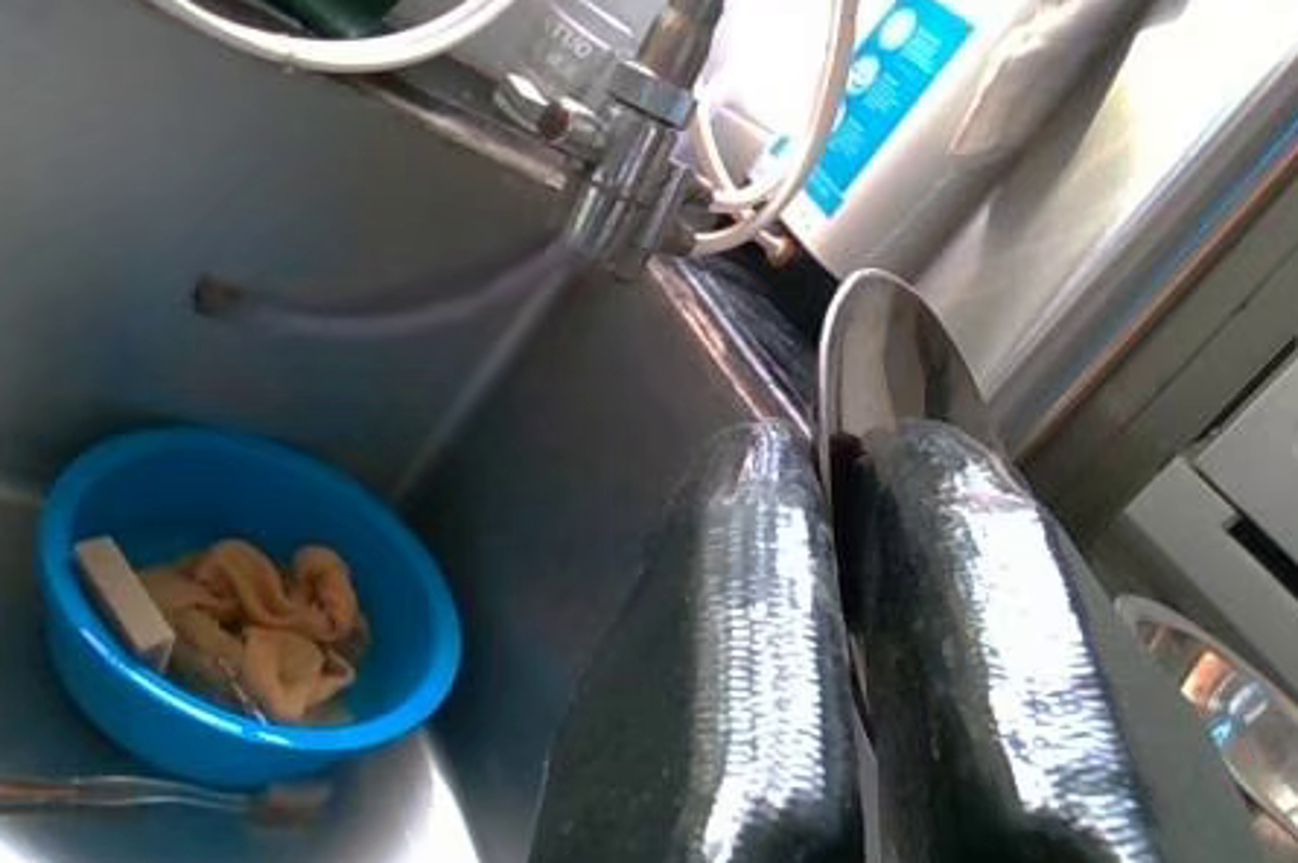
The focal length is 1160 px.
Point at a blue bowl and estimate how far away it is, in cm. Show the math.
Location: (170, 491)
Opposite edges: (51, 607), (453, 607)
Size in the image = 453 − 51 = 402 px
True size ≈ 15.9 cm
Distance from the camera = focal length × true size / size in the image = 1160 × 15.9 / 402 = 45.9 cm
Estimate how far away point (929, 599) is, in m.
0.069
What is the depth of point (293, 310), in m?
0.481
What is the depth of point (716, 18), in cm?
32.3
